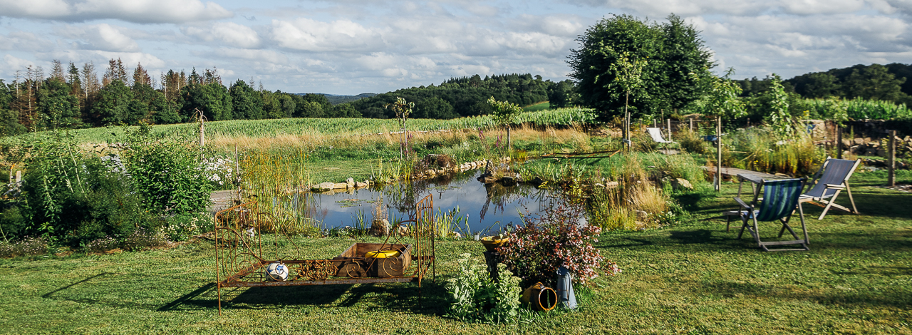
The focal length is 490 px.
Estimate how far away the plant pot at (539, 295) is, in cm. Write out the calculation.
Edges: (524, 290), (555, 306)
Actual size ≈ 27.5 cm
Apparent size = √((555 − 524)² + (306 − 290)²) = 35 px
Depth = focal length × actual size ÷ apparent size = 490 × 27.5 ÷ 35 = 385.0 cm
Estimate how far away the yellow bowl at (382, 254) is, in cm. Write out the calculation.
Edges: (365, 254), (400, 254)
Actual size ≈ 30.9 cm
Apparent size = 400 − 365 = 35 px
Depth = focal length × actual size ÷ apparent size = 490 × 30.9 ÷ 35 = 432.6 cm
